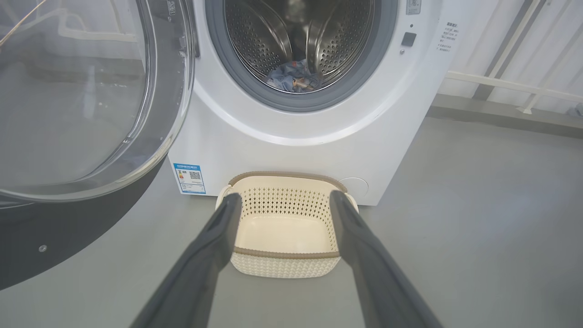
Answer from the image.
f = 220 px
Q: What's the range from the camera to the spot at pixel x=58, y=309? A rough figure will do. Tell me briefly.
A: The camera is 37cm from the spot at pixel x=58, y=309.
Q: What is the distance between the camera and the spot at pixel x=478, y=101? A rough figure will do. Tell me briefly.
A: Depth: 135cm.
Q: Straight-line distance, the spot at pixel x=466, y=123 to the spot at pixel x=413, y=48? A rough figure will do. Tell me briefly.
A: About 114cm, straight-line.
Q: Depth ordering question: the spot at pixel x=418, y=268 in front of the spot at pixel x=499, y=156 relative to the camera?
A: Yes.
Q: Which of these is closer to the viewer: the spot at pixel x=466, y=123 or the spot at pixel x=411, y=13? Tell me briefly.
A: That's the spot at pixel x=411, y=13.
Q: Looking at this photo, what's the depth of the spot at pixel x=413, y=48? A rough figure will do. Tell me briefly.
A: 39cm.
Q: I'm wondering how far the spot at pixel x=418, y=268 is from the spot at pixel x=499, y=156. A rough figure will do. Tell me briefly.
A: The distance is about 84cm.
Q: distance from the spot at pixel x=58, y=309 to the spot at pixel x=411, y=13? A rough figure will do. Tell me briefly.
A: Close to 80cm.
